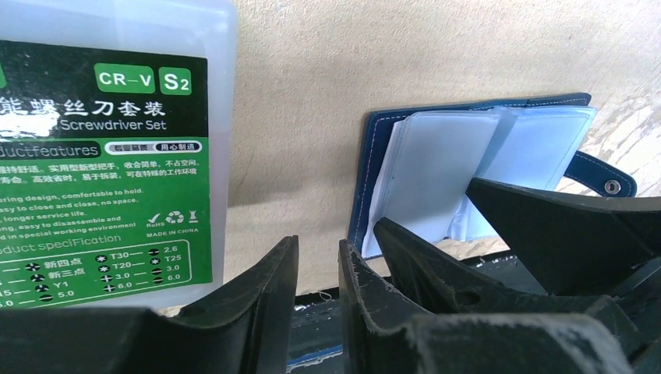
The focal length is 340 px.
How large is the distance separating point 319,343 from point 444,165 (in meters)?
0.16

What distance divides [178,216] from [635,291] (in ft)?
0.59

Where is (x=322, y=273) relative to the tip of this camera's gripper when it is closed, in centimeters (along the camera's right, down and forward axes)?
(-0.1, 2.9, 6.5)

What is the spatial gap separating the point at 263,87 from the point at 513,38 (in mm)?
126

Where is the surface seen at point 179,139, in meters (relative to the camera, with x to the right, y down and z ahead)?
(-0.042, -0.013, 0.089)

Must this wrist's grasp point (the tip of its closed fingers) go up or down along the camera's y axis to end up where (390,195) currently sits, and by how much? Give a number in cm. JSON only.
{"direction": "up", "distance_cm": 2.1}

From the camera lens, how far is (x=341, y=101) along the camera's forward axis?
14.9 cm

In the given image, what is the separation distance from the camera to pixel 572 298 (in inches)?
3.75

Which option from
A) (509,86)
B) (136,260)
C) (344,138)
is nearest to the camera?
(136,260)

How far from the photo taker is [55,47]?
0.07 meters

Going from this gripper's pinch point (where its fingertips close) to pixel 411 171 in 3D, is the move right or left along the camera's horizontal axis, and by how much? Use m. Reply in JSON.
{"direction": "right", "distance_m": 0.048}

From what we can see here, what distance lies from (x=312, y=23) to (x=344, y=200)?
0.09 meters

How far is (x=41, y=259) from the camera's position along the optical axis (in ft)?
0.30

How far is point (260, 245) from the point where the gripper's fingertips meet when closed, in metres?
0.04

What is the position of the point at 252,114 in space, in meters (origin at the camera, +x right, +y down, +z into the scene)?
(-0.034, -0.031, 0.137)

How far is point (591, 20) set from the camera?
178mm

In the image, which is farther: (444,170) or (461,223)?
(461,223)

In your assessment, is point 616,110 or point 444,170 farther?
point 616,110

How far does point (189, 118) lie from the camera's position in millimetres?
86

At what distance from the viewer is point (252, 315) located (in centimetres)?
6.9

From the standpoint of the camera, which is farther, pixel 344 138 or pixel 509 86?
pixel 509 86

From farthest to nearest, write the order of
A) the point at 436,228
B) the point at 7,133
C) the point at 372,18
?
the point at 436,228, the point at 372,18, the point at 7,133

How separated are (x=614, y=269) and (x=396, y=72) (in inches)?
5.28

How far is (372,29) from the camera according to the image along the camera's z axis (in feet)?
0.44

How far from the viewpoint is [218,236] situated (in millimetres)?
113

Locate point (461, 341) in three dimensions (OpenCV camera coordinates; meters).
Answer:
(0.012, 0.014, 0.031)
